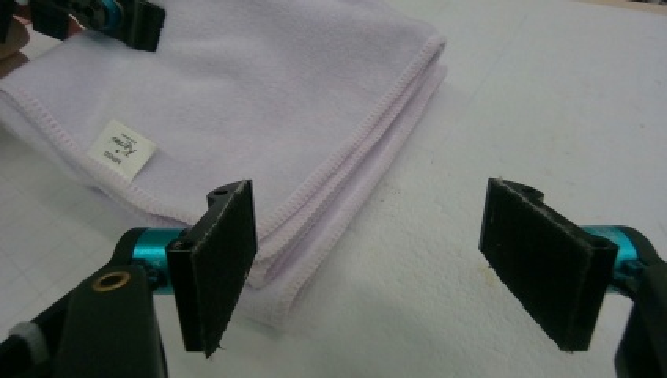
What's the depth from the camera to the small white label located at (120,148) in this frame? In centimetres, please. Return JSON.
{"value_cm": 18.0}

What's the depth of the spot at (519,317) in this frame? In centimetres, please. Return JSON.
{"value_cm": 13.4}

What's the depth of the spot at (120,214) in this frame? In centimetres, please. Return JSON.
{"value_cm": 18.4}

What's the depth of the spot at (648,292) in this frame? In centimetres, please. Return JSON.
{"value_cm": 5.9}

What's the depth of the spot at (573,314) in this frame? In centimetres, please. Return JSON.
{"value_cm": 6.7}

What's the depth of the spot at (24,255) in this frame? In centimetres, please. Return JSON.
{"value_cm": 17.1}

